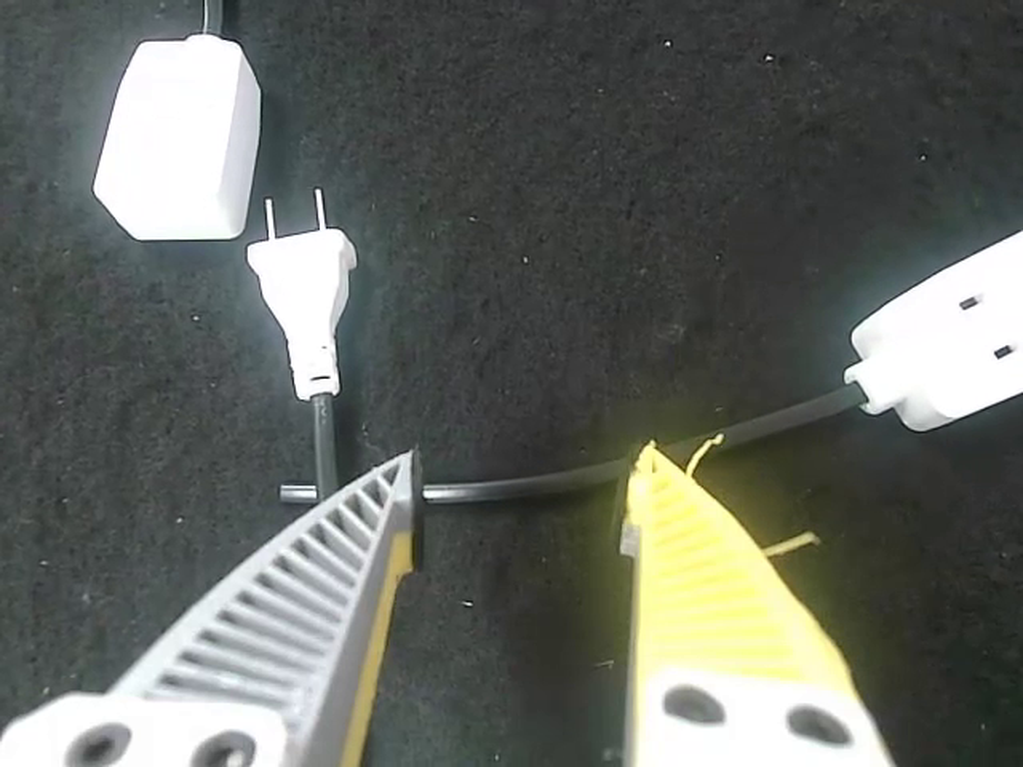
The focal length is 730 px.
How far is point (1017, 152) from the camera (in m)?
0.192
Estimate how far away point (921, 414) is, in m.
0.158
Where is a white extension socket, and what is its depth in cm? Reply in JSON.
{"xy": [943, 352], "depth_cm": 15.6}
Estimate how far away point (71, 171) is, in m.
0.210
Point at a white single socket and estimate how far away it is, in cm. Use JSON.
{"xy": [181, 136], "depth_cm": 18.5}
